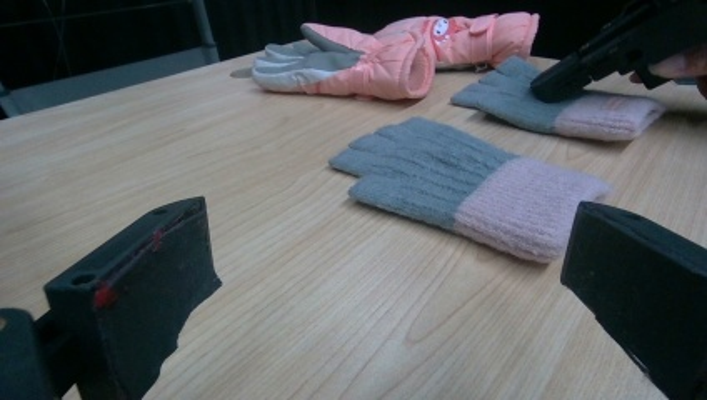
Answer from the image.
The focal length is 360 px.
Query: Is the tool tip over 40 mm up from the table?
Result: yes
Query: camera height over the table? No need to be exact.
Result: It's 130 mm up.
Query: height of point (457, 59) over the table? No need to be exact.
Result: It's 17 mm up.
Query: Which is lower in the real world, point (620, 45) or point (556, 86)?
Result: Point (556, 86) is lower.
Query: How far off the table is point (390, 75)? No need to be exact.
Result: Its height is 31 mm.
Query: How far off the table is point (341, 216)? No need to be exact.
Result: Its height is 0 mm.
